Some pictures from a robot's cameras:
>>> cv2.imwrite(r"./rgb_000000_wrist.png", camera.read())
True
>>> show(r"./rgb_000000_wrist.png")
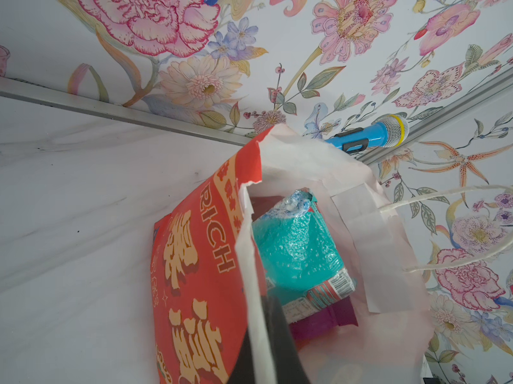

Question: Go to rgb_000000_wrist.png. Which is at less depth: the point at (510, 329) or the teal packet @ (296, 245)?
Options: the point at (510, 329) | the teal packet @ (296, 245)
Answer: the teal packet @ (296, 245)

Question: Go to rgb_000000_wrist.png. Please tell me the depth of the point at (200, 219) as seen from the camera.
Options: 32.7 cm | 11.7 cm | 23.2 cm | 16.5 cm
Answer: 16.5 cm

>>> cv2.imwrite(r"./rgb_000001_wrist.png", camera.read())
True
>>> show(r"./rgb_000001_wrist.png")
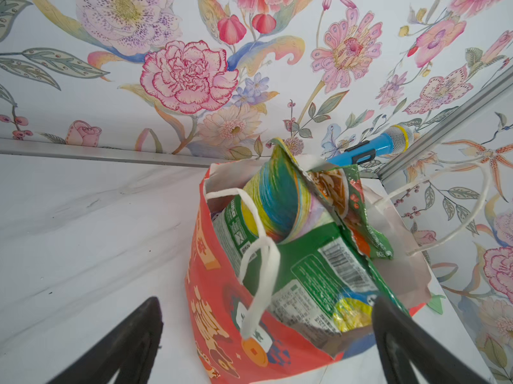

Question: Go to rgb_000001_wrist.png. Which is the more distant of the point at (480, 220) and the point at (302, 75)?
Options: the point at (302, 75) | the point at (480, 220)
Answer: the point at (480, 220)

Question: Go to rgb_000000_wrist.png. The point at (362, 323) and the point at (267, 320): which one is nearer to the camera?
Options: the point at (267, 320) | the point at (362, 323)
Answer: the point at (267, 320)

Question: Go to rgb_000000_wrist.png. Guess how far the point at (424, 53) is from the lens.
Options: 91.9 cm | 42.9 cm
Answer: 42.9 cm

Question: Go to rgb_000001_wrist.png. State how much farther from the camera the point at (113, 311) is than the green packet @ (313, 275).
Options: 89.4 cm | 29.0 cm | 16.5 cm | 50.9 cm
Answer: 16.5 cm

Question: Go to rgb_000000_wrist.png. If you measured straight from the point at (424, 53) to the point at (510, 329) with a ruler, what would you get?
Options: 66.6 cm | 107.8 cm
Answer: 66.6 cm

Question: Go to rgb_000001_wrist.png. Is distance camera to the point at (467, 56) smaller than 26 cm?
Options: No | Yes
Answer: No

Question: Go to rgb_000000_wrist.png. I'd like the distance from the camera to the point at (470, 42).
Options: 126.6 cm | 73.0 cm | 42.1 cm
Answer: 42.1 cm

